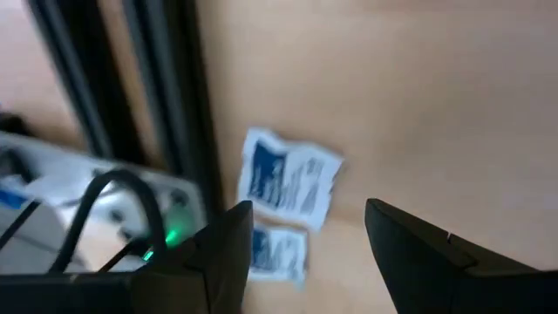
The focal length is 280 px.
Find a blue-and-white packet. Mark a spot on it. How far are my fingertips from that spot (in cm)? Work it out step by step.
Where the fingertips would meet: pixel (307, 209), depth ≈ 11.0 cm
Blue-and-white packet: pixel (289, 168), depth ≈ 13.2 cm
Forward = object depth − fingertip depth = 13.2 − 11.0 = 2.2 cm
Right of the fingertips ≈ -0.6 cm
Down from the fingertips ≈ -1.5 cm
Distance = √(forward² + right² + down²) = √(2.2² + (-0.6)² + (-1.5)²) = 2.7 cm
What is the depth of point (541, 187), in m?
0.099
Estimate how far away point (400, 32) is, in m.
0.092
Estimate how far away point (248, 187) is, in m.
0.146
